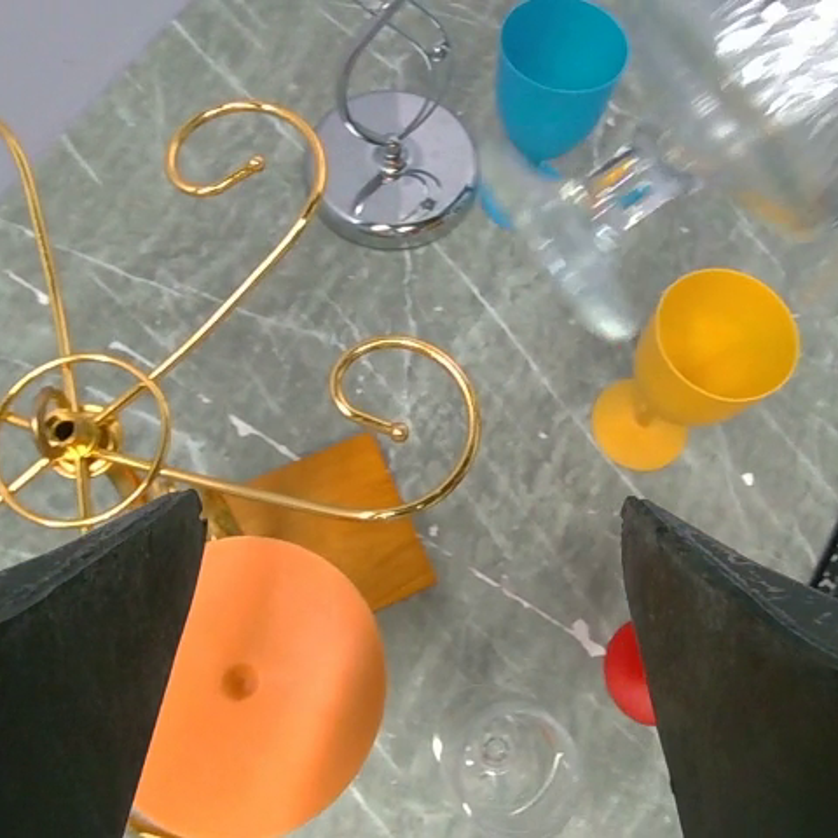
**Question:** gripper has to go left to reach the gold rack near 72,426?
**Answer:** Yes

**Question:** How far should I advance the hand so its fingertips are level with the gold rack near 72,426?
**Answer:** About 6.3 cm

